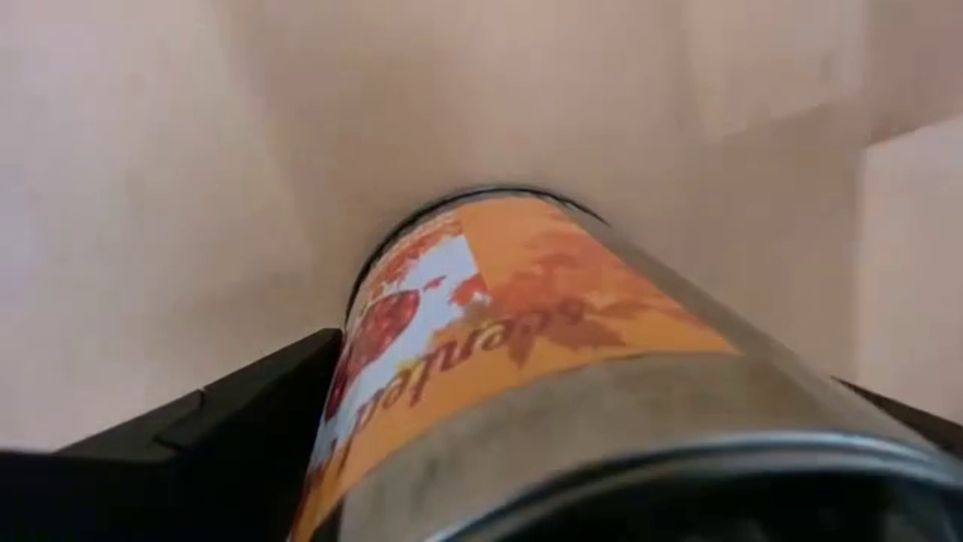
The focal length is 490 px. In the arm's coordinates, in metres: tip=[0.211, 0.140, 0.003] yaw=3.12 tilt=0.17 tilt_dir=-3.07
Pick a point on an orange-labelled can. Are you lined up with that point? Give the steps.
Orange-labelled can: pixel (512, 347)
Spot straight below the gripper: (504, 308)
Gap right in the picture ~ -0.013 m
Gap up in the picture ~ 0.024 m, after correcting for the viewing angle (in raw pixels, the point is below the landing spot)
Picture right, in the arm's axes = (cos(yaw), sin(yaw)) = (cos(3.12), sin(3.12)) = (-1.000, 0.022)
Picture up, in the arm's axes = (-sin(yaw), cos(yaw)) = (-0.022, -1.000)
Move = gap right * picture right + gap up * picture up = -0.013 * (-1.000, 0.022) + 0.024 * (-0.022, -1.000) = (0.012, -0.024) m
Goal = tip + move = (0.211, 0.140) + (0.012, -0.024) = (0.223, 0.116) m
Length of the move = sqrt(0.012**2 + (-0.024)**2) = 0.027 m
Lined up (within 0.02 m)? 0.027 >= 0.02, so no
